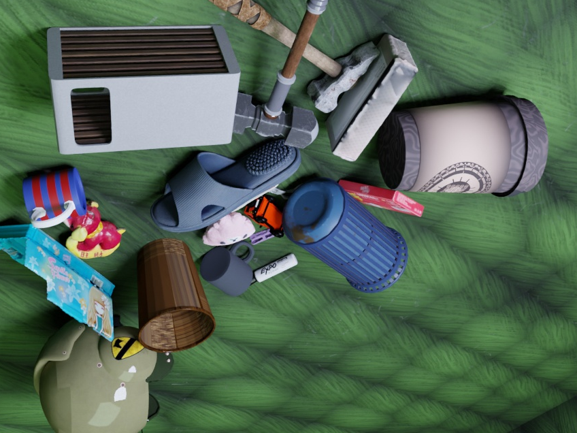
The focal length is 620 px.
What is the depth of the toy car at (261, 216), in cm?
111.8
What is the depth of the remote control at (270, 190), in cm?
105.4
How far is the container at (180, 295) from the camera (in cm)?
111.7
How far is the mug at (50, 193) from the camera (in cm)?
93.3
